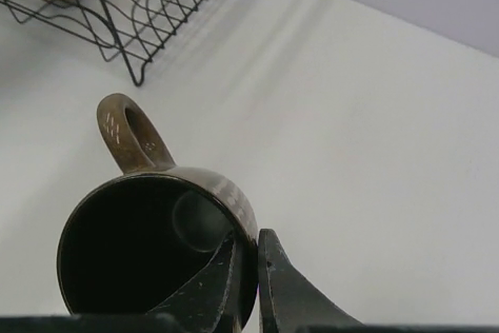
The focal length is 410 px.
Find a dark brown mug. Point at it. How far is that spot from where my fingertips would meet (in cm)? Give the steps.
Where the fingertips would meet: at (252, 240), depth: about 14.9 cm
Dark brown mug: at (150, 228), depth: about 18.1 cm
Forward = object depth - fingertip depth = 18.1 - 14.9 = 3.2 cm
Right of the fingertips: about -4.6 cm
Down from the fingertips: about -0.1 cm
Distance = sqrt(forward^2 + right^2 + down^2) = sqrt(3.2^2 + (-4.6)^2 + (-0.1)^2) = 5.6 cm
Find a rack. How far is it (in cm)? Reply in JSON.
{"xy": [135, 3], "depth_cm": 55.5}
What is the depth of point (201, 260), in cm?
19.3
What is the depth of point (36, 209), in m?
0.412
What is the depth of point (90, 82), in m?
0.497
